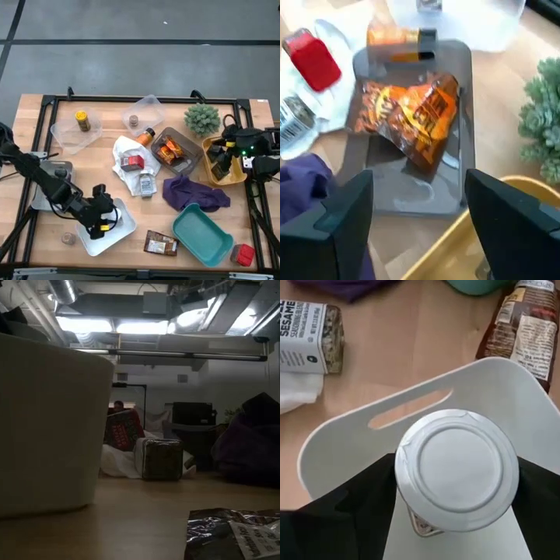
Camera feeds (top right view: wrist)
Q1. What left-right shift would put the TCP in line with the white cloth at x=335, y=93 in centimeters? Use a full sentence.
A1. The lateral offset of the white cloth at x=335, y=93 from the gripper fingertips is 9.3 centimeters to the left.

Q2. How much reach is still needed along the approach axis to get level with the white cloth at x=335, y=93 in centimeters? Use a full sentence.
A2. The forward distance from the fingertips along the approach axis to the white cloth at x=335, y=93 is 26.0 centimeters.

